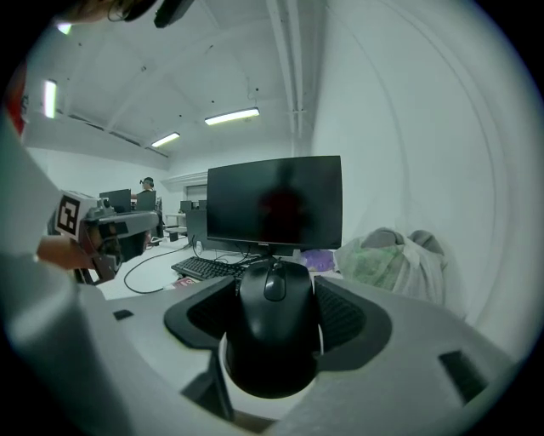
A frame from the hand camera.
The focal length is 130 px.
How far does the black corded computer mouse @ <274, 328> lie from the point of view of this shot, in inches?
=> 2.4 in, roughly.
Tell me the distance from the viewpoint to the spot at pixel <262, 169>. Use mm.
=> I'd say 529 mm.
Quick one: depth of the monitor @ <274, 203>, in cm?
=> About 52.0 cm from the camera.
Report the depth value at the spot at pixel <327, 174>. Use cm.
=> It's roughly 46.2 cm from the lens.
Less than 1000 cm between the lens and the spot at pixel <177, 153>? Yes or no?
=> Yes.
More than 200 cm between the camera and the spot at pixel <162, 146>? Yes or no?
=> Yes.
